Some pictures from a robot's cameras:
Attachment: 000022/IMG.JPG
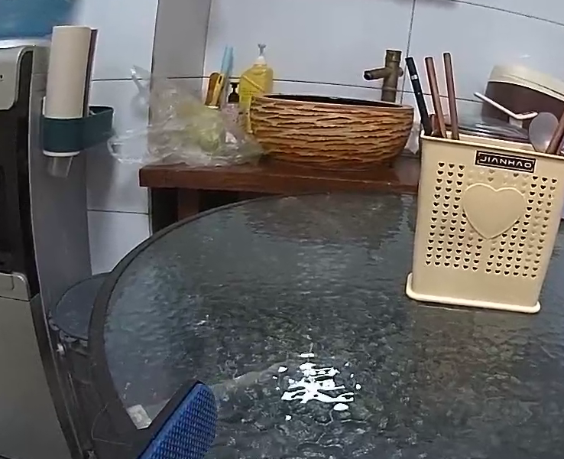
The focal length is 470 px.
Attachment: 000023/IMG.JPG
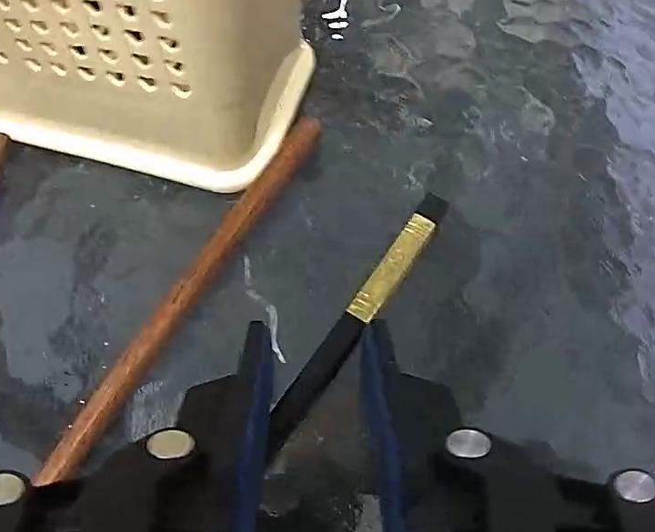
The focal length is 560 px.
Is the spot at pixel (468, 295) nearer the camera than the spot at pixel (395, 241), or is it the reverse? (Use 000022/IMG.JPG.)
The spot at pixel (468, 295)

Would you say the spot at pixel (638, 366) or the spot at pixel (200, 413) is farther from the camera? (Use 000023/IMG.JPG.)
The spot at pixel (638, 366)

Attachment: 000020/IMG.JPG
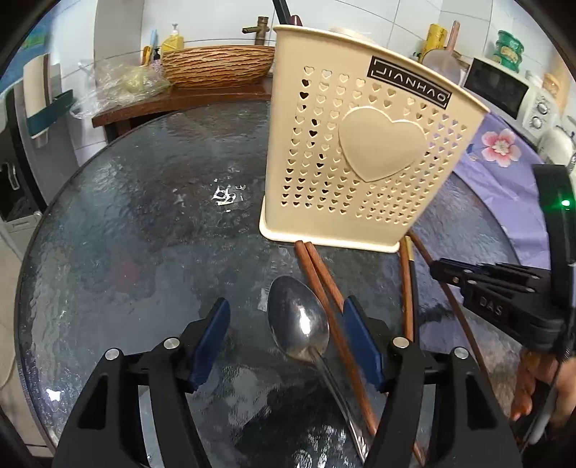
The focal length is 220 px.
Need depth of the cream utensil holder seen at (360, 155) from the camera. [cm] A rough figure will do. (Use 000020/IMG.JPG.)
12 cm

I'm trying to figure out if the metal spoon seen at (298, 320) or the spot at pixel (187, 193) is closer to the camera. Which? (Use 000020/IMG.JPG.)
The metal spoon seen at (298, 320)

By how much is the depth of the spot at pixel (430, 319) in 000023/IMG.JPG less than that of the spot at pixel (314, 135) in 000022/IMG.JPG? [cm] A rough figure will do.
80 cm

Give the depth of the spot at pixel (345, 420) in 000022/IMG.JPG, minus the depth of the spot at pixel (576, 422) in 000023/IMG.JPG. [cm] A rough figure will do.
14 cm

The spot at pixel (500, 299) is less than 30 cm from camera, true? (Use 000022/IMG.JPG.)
No

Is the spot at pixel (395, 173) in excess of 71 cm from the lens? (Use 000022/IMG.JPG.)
Yes

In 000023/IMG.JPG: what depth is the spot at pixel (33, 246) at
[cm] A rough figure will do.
15 cm

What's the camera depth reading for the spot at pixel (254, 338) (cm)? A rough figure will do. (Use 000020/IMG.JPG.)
13 cm

